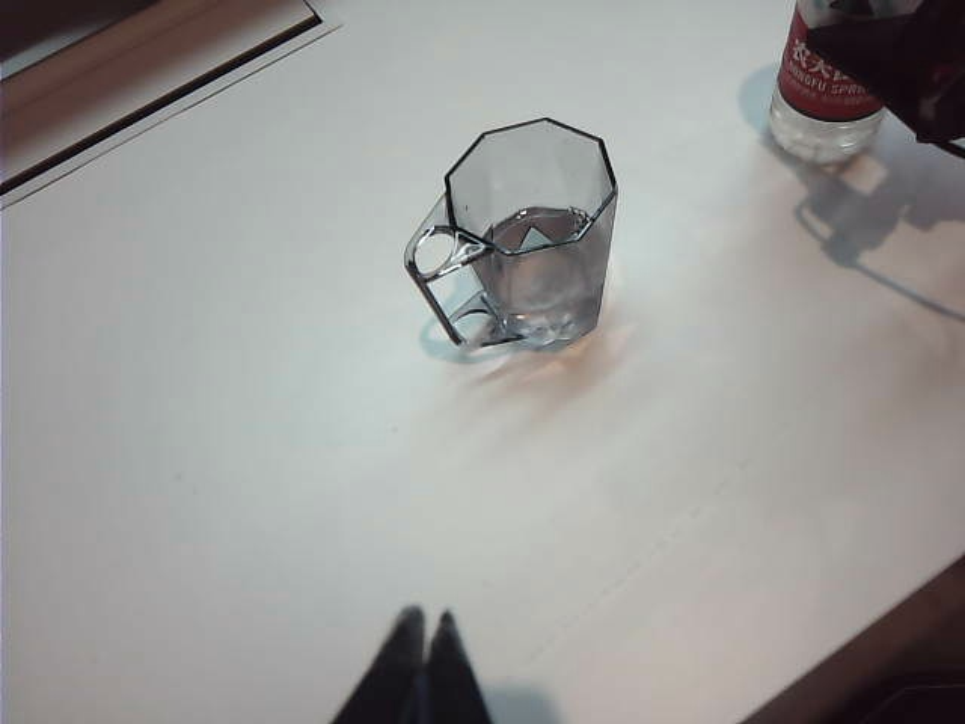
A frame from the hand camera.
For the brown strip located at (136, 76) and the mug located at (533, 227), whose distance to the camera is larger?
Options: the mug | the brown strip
the brown strip
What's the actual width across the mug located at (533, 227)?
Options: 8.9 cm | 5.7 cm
8.9 cm
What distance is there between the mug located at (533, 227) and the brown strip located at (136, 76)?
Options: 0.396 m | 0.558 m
0.396 m
